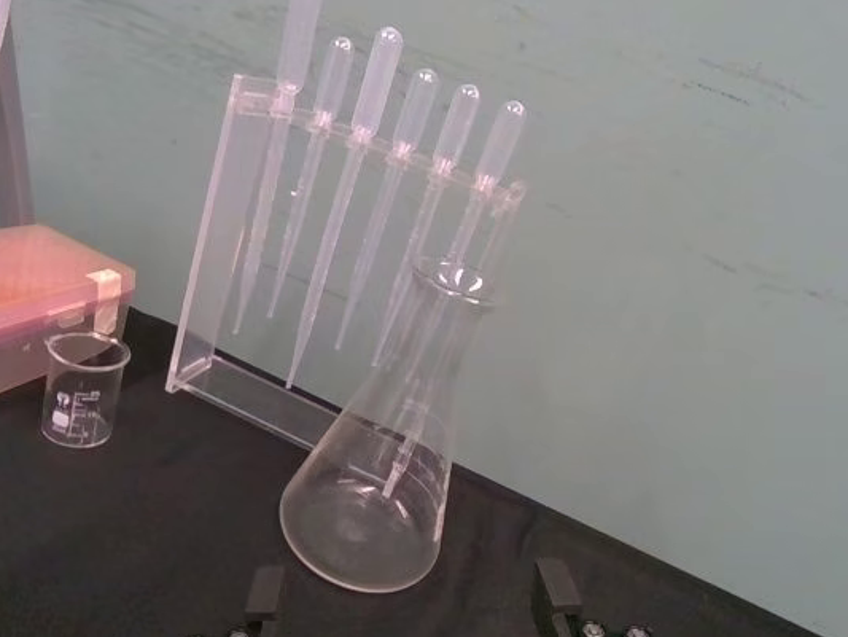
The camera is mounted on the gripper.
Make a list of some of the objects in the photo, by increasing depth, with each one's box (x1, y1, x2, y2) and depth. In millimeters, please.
1. glass erlenmeyer flask: [280, 258, 492, 592]; 302 mm
2. plastic pipette: [449, 100, 527, 263]; 302 mm
3. small glass beaker: [41, 331, 130, 447]; 302 mm
4. plastic pipette: [286, 27, 403, 387]; 306 mm
5. plastic pipette: [372, 84, 480, 366]; 307 mm
6. plastic pipette: [267, 37, 353, 318]; 315 mm
7. plastic pipette: [336, 68, 439, 350]; 317 mm

